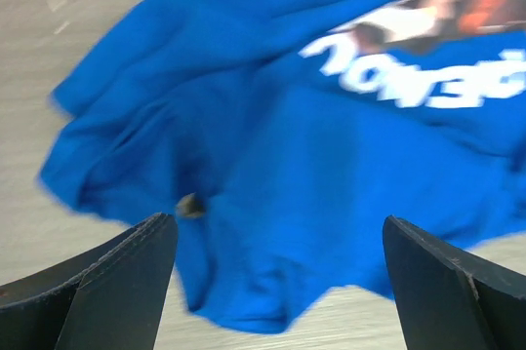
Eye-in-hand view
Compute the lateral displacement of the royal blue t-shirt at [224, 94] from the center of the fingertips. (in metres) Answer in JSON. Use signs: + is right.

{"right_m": -0.034}

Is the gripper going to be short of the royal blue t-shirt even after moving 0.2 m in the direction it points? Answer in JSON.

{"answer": false}

